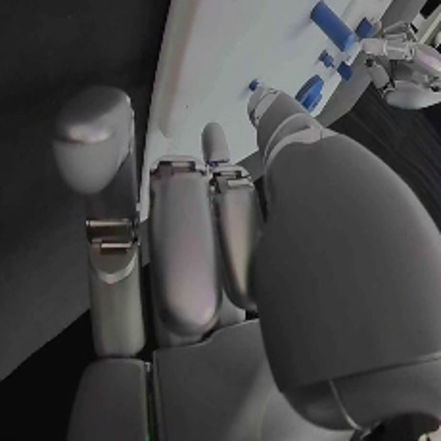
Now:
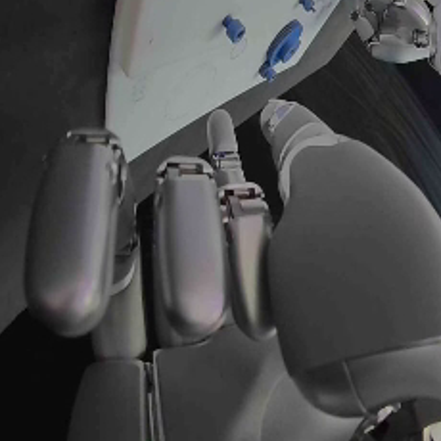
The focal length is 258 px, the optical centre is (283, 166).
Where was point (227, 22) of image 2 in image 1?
[253, 85]
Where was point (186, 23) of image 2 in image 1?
[217, 90]
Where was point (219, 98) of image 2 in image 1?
[246, 151]
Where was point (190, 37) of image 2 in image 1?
[221, 101]
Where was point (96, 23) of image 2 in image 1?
[138, 89]
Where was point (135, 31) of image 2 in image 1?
[173, 98]
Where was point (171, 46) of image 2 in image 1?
[204, 110]
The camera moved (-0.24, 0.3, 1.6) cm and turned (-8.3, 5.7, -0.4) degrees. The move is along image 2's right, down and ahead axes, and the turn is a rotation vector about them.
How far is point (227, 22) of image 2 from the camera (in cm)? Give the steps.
Same point in image 1: (253, 85)
Lens distortion: too large to triangulate
Depth by eye: about 16.7 cm
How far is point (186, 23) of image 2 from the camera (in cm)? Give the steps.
Same point in image 1: (217, 90)
Lens distortion: too large to triangulate
Depth by eye: about 13.8 cm
